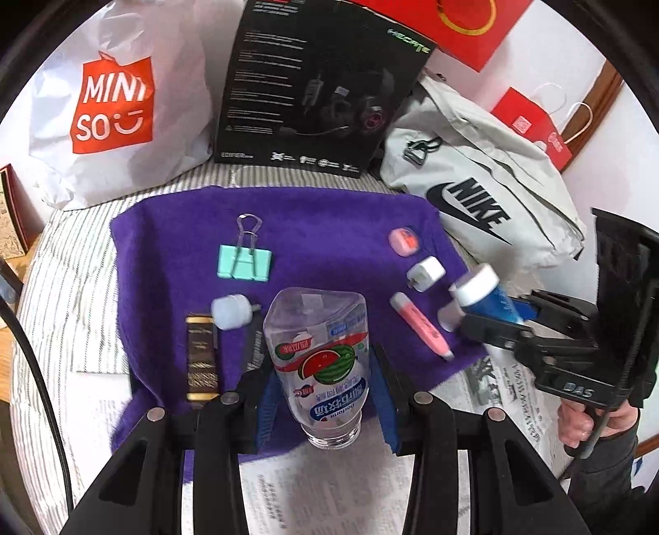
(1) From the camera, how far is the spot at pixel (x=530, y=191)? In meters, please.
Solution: It's 0.255 metres away.
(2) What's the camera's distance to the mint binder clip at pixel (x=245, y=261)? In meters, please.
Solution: I'd estimate 0.196 metres.
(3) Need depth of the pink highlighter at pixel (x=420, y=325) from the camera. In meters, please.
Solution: 0.226 metres or so.
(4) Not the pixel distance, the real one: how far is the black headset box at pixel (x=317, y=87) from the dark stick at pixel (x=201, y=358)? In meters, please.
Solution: That's roughly 0.281 metres.
